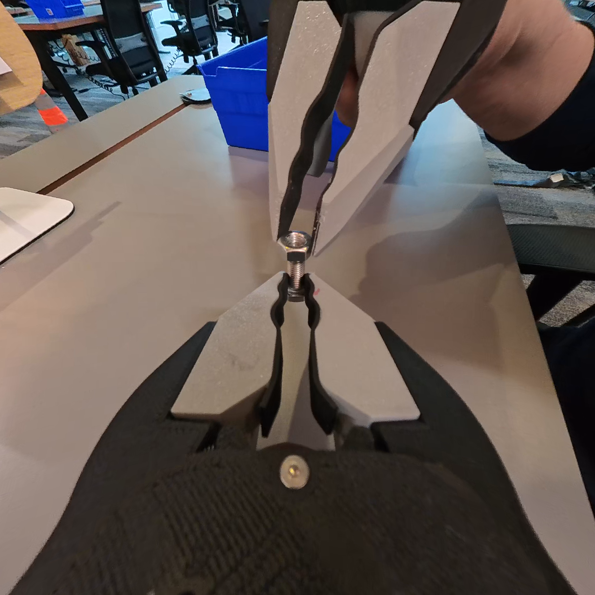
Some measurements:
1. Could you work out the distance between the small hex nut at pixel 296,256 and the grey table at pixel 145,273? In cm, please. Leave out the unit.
19.7
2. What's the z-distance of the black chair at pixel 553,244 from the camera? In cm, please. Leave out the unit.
33.6
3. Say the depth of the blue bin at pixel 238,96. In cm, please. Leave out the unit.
34.5
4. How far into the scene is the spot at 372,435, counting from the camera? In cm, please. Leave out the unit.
6.0
